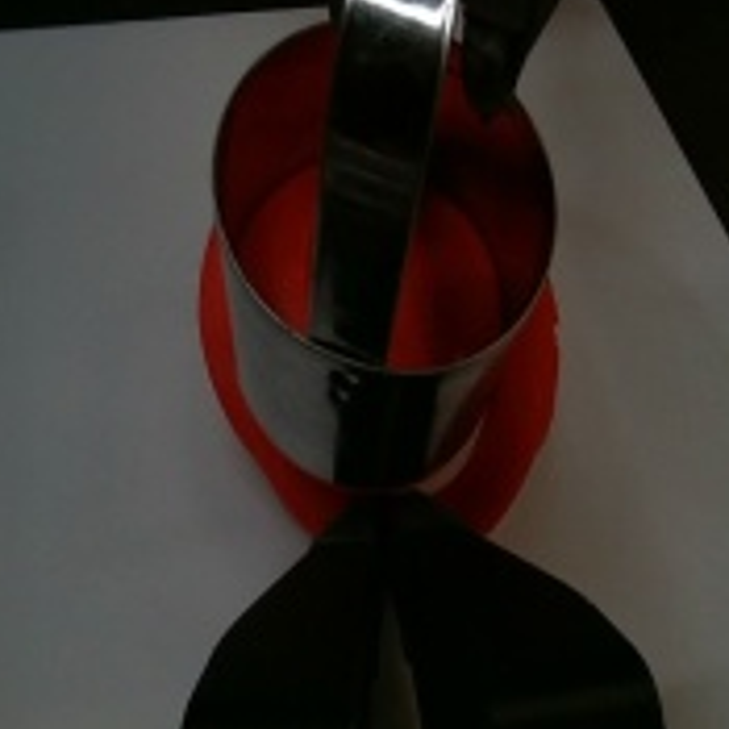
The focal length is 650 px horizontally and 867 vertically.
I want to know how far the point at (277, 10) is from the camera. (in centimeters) 23.7
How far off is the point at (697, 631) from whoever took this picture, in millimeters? 150
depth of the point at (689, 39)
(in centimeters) 25.7
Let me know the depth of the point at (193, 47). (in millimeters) 221
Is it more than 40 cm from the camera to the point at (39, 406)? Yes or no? no
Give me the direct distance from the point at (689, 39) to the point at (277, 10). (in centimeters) 16.0
